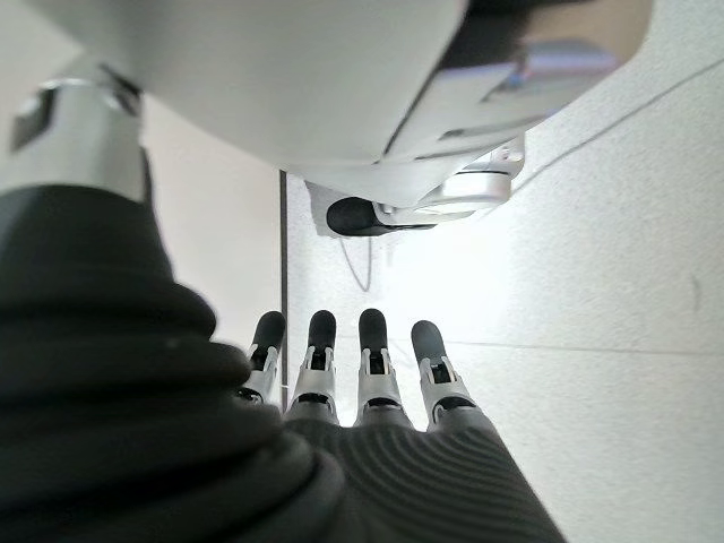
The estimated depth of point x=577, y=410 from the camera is 53.3cm.
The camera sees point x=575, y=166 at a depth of 52.1cm.
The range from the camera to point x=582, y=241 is 52.2cm.
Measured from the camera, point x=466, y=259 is 55.4cm away.
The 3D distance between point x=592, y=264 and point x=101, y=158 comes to 61.1cm.
